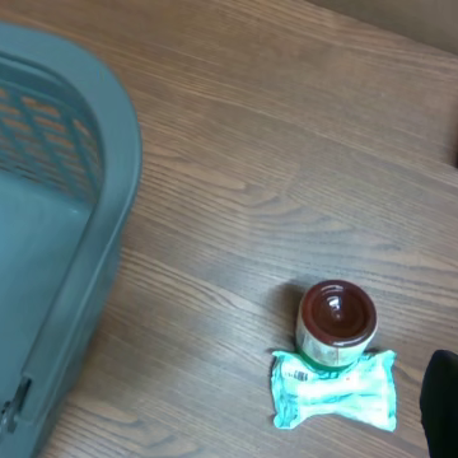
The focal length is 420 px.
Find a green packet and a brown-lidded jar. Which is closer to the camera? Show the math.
Green packet: at (351, 392), depth ≈ 40.9 cm
Brown-lidded jar: at (337, 325), depth ≈ 36.1 cm
Compare the depths: 36.1 < 40.9
Closer to the camera: brown-lidded jar
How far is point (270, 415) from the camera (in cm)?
43.4
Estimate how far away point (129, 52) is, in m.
0.51
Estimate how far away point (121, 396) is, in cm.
44.0
